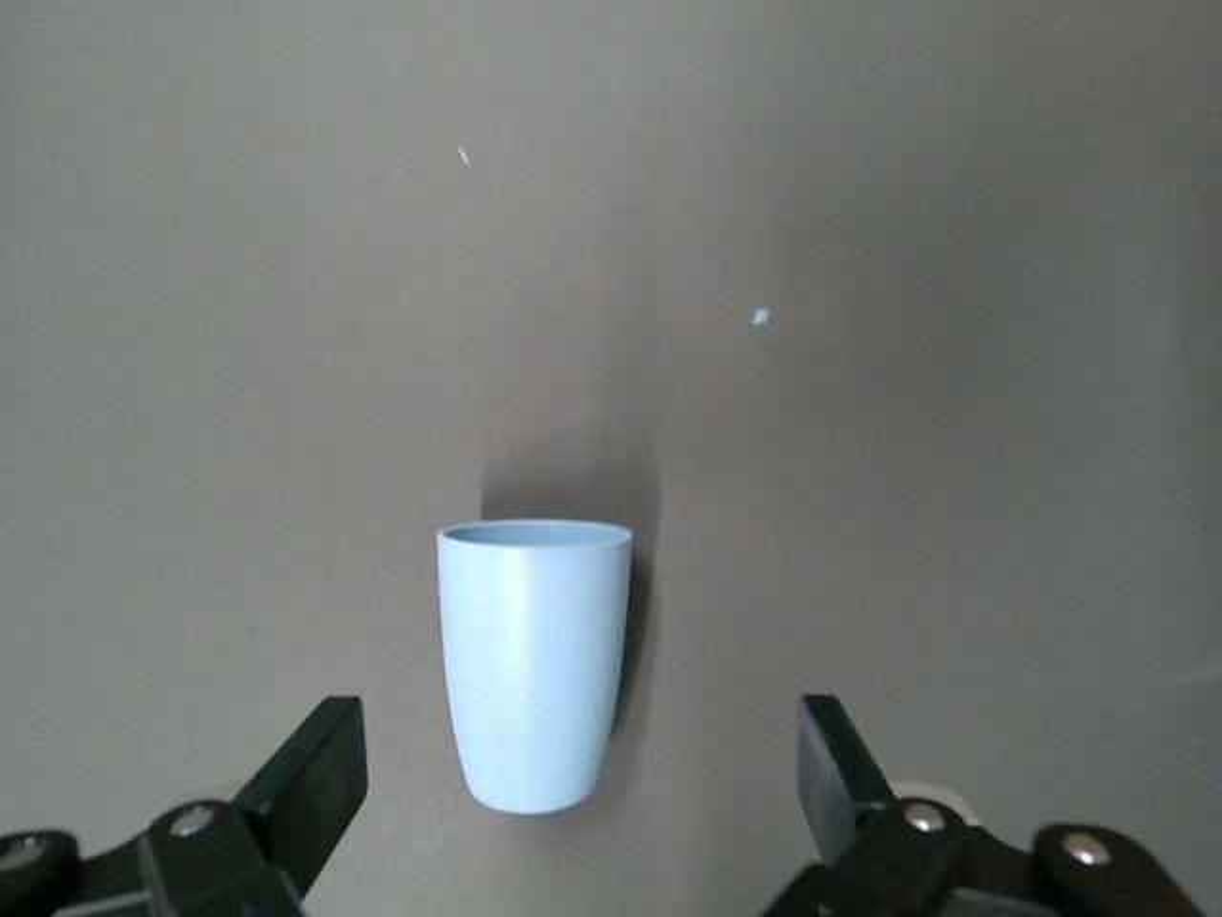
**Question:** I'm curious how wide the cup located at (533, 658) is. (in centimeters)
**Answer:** 6.8

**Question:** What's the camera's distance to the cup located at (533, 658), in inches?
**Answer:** 10.6

